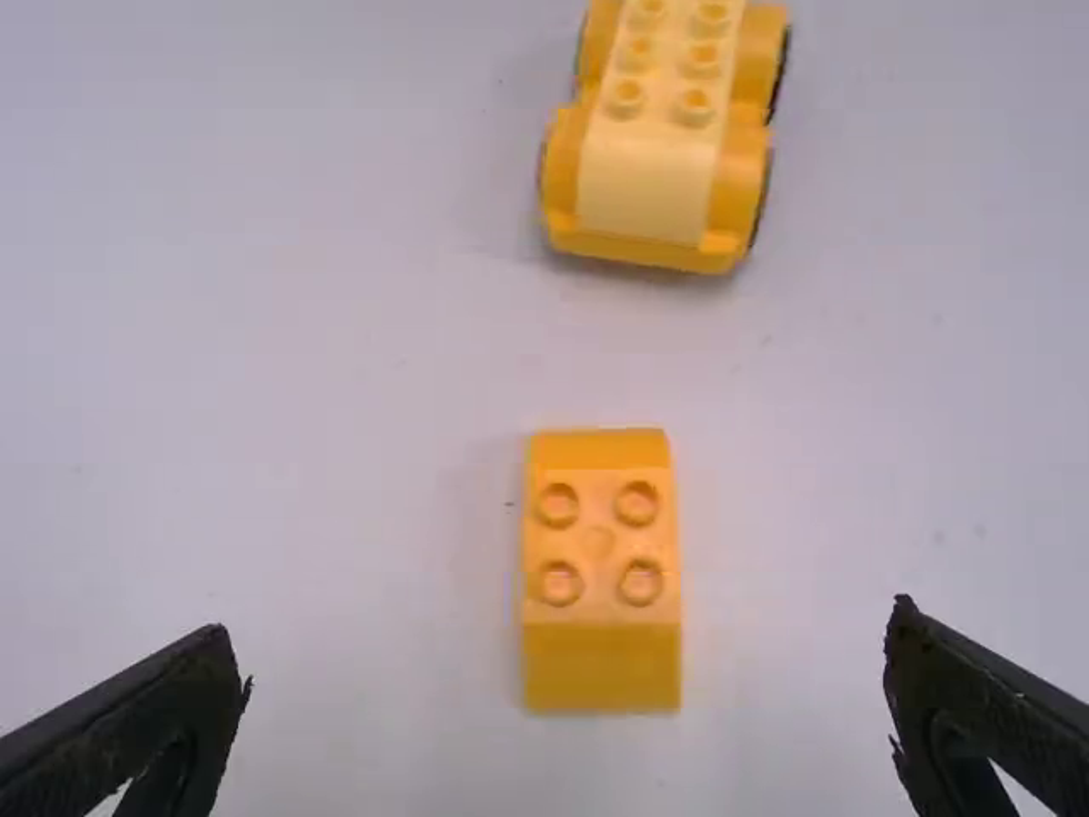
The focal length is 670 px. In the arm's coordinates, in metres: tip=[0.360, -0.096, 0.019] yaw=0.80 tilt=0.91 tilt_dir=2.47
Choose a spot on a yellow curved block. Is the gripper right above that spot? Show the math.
Yellow curved block: at (655, 160)
Going straight down, the gripper lands at: (588, 676)
Gap right in the image: about 0.021 m
Gap up in the image: about 0.111 m
Image right, in the arm's axes = (cos(yaw), sin(yaw)) = (cos(0.80), sin(0.80)) = (0.697, 0.717)
Image up, in the arm's axes = (-sin(yaw), cos(yaw)) = (-0.717, 0.697)
Move = gap right * image right + gap up * image up = 0.021 * (0.697, 0.717) + 0.111 * (-0.717, 0.697) = (-0.065, 0.092) m
New position = tip + move = (0.360, -0.096) + (-0.065, 0.092) = (0.295, -0.004) m
Distance to move = sqrt((-0.065)^2 + 0.092^2) = 0.113 m
Lined up (within 0.02 m)? 0.113 >= 0.02, so no
